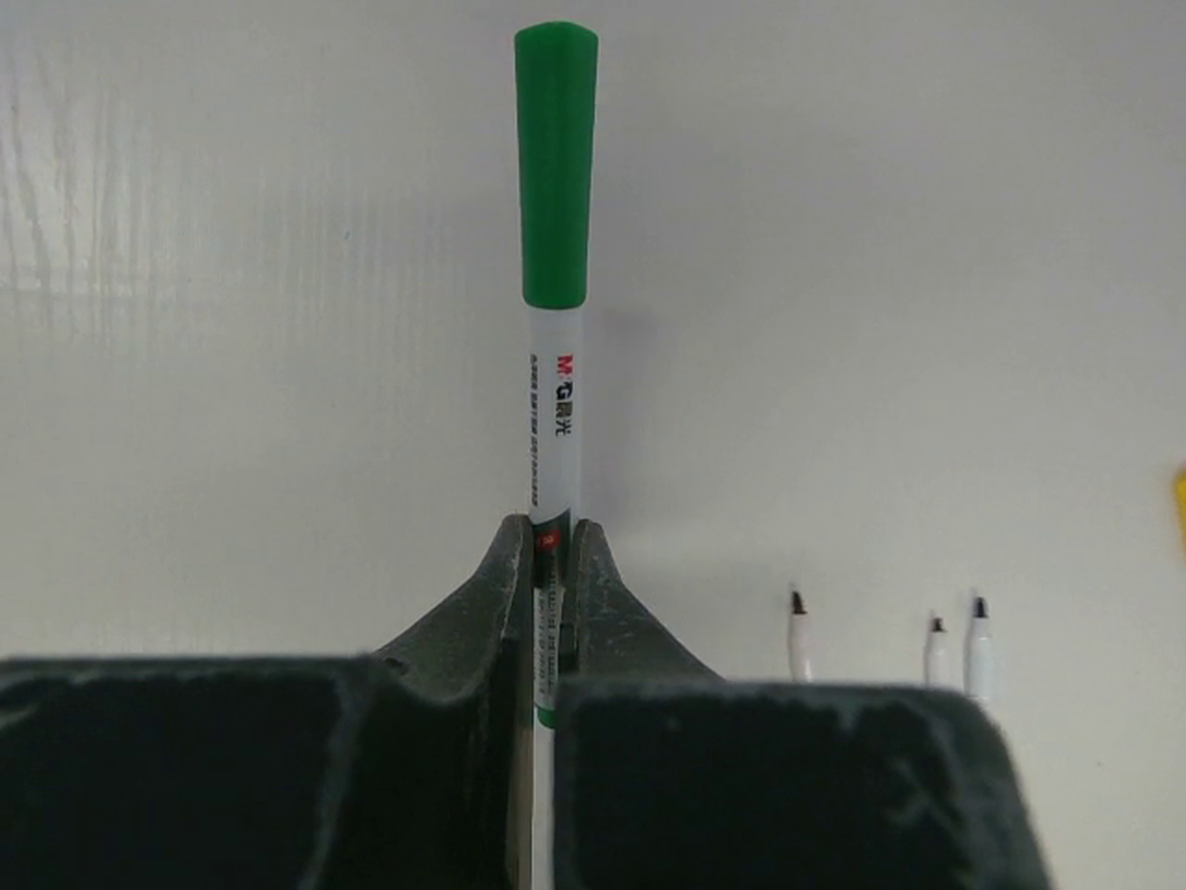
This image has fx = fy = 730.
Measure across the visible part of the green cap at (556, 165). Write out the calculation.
Physical size ≈ 1.1 cm
Opposite edges: (519, 165), (590, 165)
Apparent size = 590 - 519 = 71 px
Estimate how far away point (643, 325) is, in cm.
21.3
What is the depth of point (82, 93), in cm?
17.1
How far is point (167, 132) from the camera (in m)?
0.176
